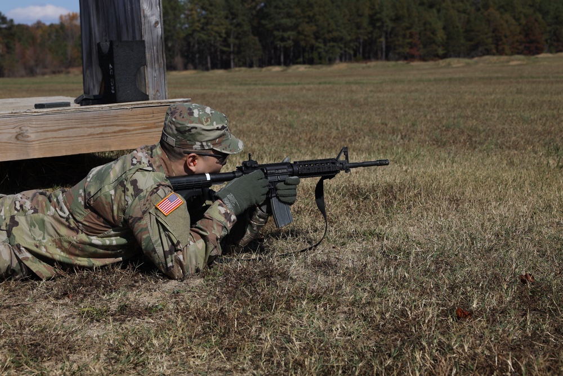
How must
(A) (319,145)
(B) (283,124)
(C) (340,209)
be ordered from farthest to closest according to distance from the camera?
(B) (283,124) > (A) (319,145) > (C) (340,209)

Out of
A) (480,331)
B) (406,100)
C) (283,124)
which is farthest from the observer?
(406,100)

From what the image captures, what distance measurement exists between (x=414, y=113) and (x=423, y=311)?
1282 cm

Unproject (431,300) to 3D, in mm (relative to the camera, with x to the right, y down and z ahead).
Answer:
(950, 710, 3516)

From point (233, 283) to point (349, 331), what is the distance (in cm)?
101

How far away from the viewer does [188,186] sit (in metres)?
3.91

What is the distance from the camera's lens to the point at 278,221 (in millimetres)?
3992

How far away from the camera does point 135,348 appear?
3.06 metres

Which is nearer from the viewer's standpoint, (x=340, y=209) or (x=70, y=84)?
(x=340, y=209)

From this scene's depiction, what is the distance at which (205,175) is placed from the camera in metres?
3.93

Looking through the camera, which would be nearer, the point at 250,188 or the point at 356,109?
the point at 250,188

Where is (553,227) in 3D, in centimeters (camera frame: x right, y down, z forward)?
(247, 36, 505)

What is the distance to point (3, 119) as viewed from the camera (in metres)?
5.09

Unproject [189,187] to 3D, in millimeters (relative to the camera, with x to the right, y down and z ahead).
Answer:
(-650, -4, 3922)

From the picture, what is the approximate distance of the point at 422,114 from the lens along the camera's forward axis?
1527 cm

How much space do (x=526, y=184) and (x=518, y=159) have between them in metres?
1.89

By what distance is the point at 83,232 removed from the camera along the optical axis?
3832mm

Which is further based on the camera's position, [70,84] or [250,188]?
[70,84]

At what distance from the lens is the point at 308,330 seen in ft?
10.7

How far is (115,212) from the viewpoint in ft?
12.0

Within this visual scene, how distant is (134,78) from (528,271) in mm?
4350

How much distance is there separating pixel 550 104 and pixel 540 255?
14.3 meters

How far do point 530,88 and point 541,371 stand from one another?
2402 cm
